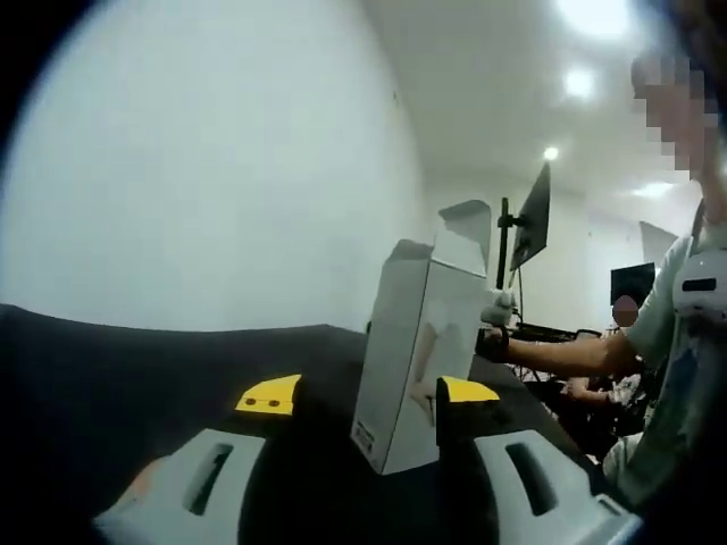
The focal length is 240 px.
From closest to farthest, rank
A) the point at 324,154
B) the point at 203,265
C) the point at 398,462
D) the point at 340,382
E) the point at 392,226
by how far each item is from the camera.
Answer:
the point at 398,462
the point at 340,382
the point at 203,265
the point at 324,154
the point at 392,226

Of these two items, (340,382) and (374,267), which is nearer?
(340,382)

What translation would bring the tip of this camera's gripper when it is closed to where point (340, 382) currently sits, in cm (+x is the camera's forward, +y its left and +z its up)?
(22.6, 4.2, -12.3)

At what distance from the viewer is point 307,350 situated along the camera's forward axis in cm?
50.4

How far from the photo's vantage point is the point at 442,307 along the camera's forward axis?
0.175 m

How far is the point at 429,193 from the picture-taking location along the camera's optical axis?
2.599 m

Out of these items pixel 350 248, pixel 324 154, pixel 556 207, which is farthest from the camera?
pixel 556 207

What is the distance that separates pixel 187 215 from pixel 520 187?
2.924 meters

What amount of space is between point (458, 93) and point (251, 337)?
2.010 metres

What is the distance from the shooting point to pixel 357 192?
3.539 feet

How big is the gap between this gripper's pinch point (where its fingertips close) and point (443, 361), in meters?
0.087

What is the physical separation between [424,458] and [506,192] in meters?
2.815

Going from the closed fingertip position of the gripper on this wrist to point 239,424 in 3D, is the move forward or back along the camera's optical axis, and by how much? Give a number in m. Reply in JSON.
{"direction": "back", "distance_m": 0.064}

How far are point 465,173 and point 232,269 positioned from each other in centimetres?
262.5

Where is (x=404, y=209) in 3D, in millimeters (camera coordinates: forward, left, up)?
(1877, -294, 507)

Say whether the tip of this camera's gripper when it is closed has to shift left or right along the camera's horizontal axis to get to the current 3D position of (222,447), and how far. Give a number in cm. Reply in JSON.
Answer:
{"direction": "left", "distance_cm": 4.1}

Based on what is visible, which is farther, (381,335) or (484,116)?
(484,116)

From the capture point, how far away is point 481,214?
19.5 cm

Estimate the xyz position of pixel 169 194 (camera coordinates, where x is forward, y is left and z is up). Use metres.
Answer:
(0.318, 0.373, 0.146)

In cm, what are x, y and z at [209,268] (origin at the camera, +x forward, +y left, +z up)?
(44.0, 34.5, 0.8)

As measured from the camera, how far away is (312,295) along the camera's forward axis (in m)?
0.850

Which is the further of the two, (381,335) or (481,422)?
(381,335)

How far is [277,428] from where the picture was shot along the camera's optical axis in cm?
6.3

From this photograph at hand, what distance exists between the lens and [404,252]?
196 mm

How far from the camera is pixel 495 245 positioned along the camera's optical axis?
230.5 centimetres

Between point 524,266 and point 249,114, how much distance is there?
260.9 centimetres

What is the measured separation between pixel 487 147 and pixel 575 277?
66.99 inches
